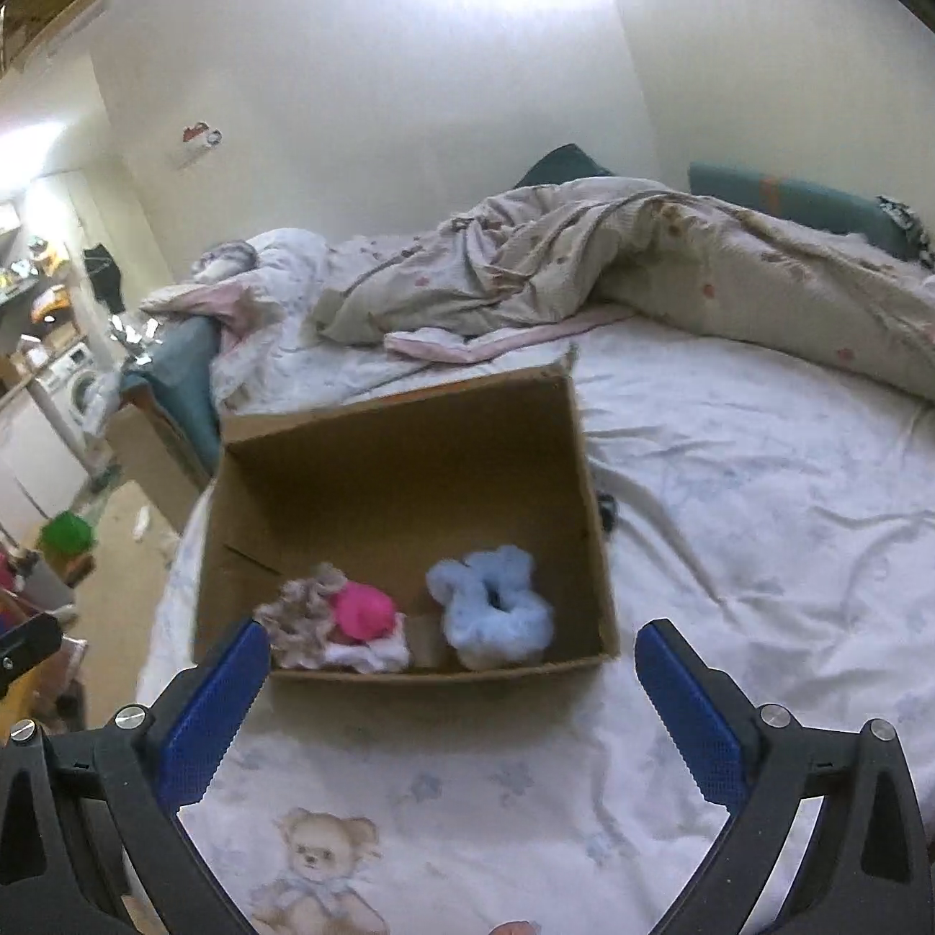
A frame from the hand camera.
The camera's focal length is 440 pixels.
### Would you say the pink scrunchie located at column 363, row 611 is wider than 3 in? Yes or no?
No.

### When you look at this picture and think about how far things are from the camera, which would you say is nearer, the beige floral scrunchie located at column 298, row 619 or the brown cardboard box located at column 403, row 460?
The beige floral scrunchie.

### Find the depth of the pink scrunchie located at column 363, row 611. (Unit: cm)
About 31.8 cm.

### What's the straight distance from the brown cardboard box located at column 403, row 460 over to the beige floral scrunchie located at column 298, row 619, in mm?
About 157 mm.

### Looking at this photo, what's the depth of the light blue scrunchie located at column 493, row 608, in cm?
About 29.6 cm.

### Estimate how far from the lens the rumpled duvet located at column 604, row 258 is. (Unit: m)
About 0.609 m.

